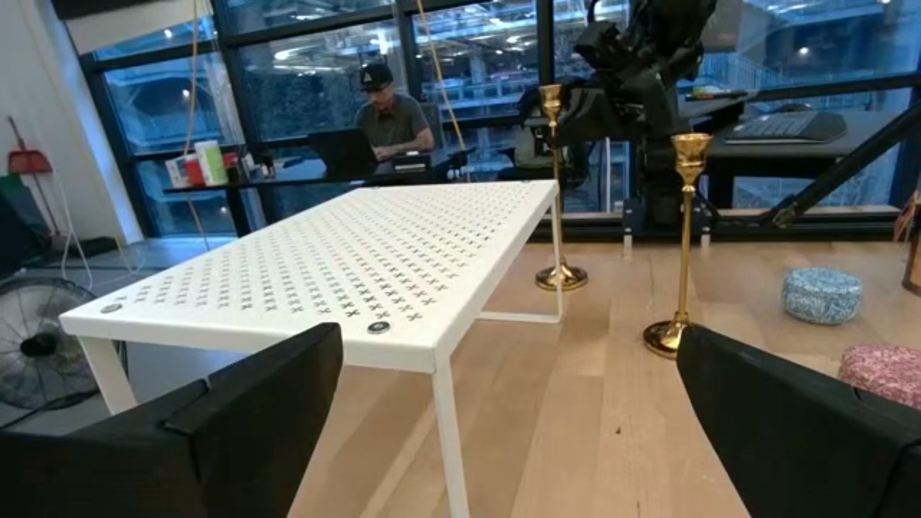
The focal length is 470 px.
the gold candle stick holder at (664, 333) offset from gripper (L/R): 18.3 centimetres right
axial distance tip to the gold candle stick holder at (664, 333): 30.6 centimetres
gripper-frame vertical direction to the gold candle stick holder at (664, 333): down
